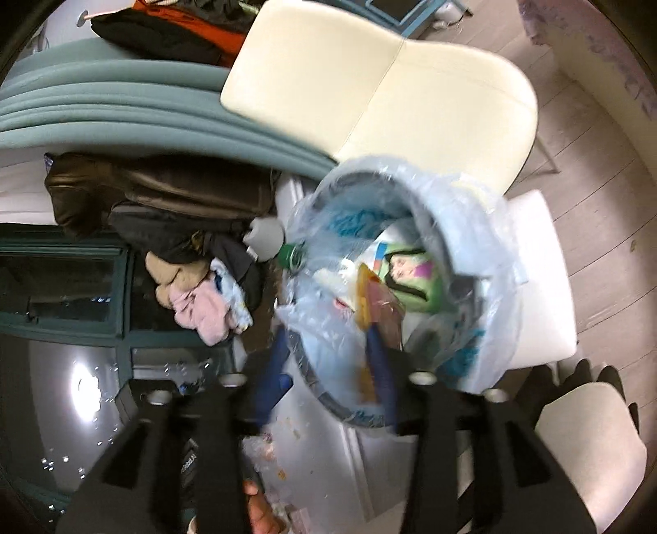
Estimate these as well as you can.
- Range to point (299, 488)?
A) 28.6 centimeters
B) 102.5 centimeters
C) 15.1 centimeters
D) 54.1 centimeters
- D
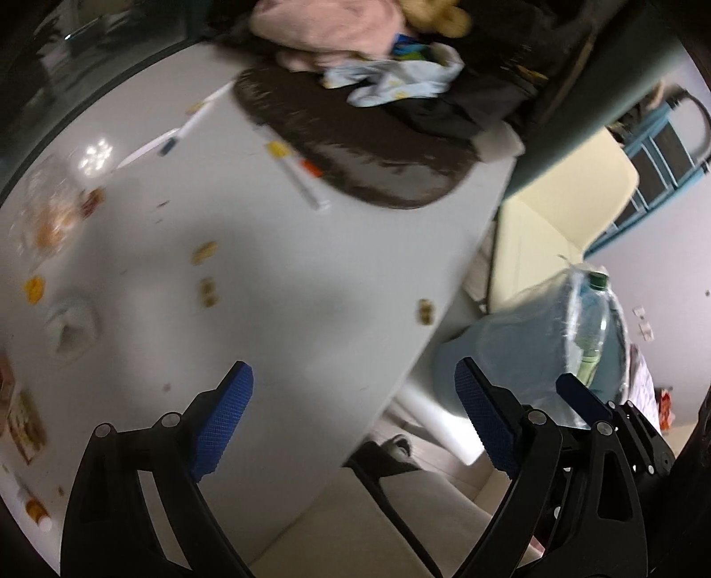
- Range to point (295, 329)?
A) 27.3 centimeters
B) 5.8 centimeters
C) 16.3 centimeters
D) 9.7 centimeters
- A
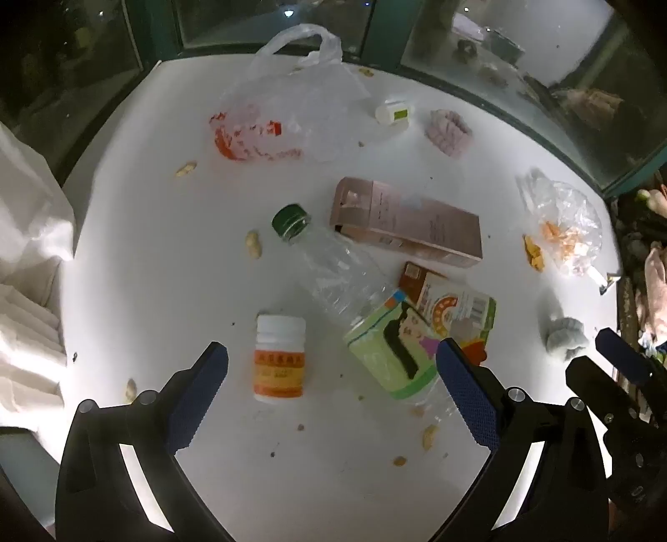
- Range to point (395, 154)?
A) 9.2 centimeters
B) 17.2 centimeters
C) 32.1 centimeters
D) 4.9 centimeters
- C
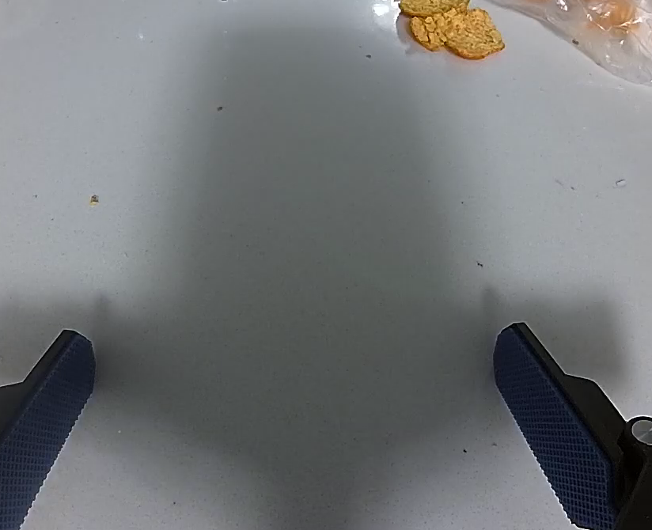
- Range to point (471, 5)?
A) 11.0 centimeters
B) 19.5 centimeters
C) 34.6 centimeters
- B
